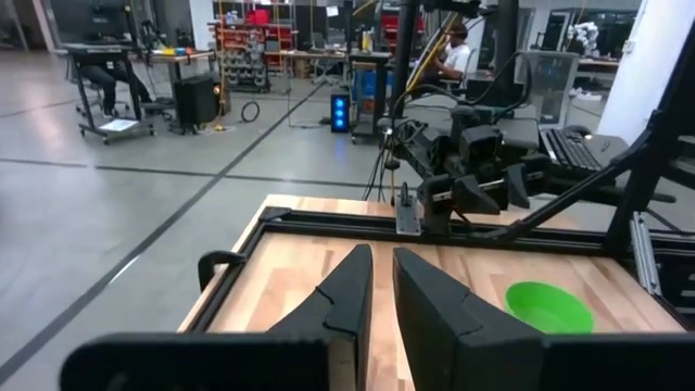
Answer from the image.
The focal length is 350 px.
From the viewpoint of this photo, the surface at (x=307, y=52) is 468 centimetres away.
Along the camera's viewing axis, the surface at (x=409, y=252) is 10 centimetres out.
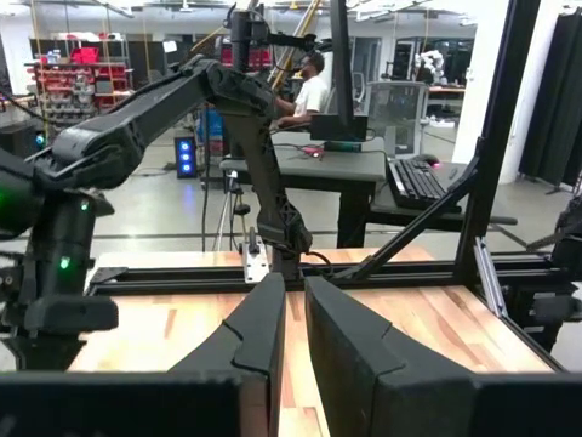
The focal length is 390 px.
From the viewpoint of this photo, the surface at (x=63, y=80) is 443 centimetres away.
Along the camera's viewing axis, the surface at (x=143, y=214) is 342 centimetres out.
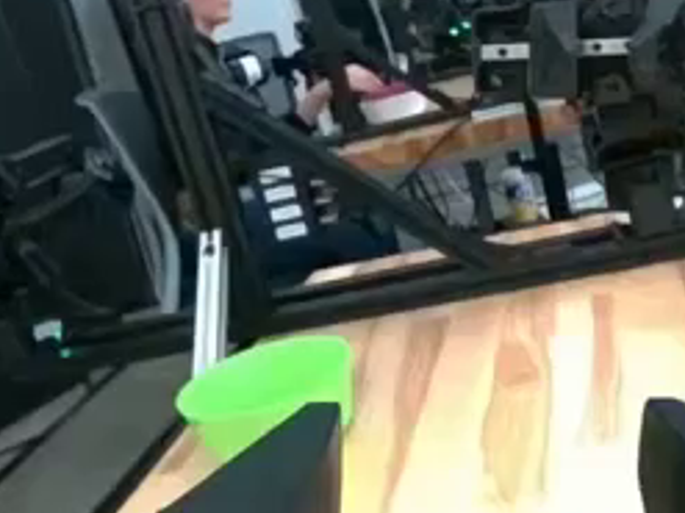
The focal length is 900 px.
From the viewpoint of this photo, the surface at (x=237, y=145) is 83 centimetres away.
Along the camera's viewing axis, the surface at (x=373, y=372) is 69 centimetres out.
